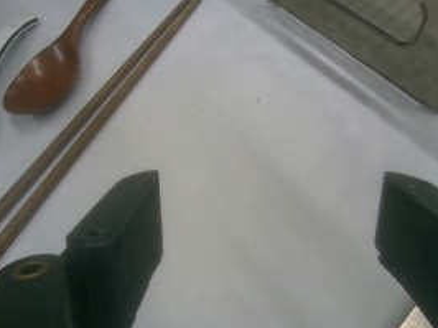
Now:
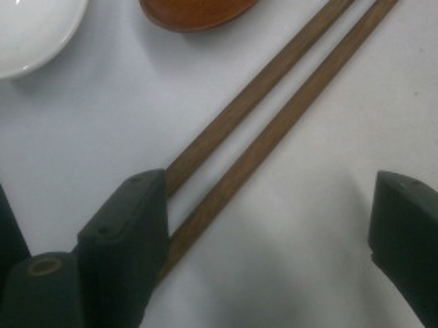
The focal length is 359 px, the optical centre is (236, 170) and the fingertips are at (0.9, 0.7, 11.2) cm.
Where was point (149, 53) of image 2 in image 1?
[16, 130]
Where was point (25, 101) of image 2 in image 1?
out of view
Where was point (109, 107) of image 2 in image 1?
out of view
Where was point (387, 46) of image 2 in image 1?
[132, 103]
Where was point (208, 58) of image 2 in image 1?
[46, 126]
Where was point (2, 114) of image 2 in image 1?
out of view
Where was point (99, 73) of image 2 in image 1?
out of view
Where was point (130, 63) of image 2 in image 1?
[7, 136]
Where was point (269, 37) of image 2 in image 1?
[75, 110]
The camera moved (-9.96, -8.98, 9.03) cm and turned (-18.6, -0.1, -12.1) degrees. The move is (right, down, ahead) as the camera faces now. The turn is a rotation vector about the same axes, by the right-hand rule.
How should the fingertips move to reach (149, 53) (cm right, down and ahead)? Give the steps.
In image 1: (16, 130)
Lens distortion: small
Without the rotation = (16, 130) rotated by (18.6, 0.1, 12.1) degrees = (19, -49)
Parallax in x = 19 - 149 = -130 px
Pixels from centre = 19 - 236 = -217 px
Depth = (focal length * move right - pixels from centre * move ahead) / parallax = (359 * (-9.96) - (-217) * 9.03) / (-130) = (-3575.64 - (-1959.51)) / (-130) = -1616.13 / (-130) = 12.4 cm
Right of the camera = (x - centre x) * depth / focal length = (149 - 236) * 12.4 / 359 = -3.0 cm
Down from the camera = (y - centre y) * depth / focal length = (53 - 170) * 12.4 / 359 = -4.0 cm
From the fingertips = (right, down, depth) - fingertips = (-3.0, -4.0, 12.4) - (0.9, 0.7, 11.2) = (-3.9, -4.7, 1.2) cm
Between the fingers? no
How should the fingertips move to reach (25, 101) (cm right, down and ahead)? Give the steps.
In image 1: out of view, so can't triangulate
Estimated depth ≈ 12.0 cm
Right of the camera = (x - centre x) * depth / focal length = (25 - 236) * 12.0 / 359 = -7.1 cm
Down from the camera = (y - centre y) * depth / focal length = (101 - 170) * 12.0 / 359 = -2.3 cm
From the fingertips = (right, down, depth) - fingertips = (-7.1, -2.3, 12.0) - (0.9, 0.7, 11.2) = (-8.0, -3.0, 0.8) cm
Between the fingers? no
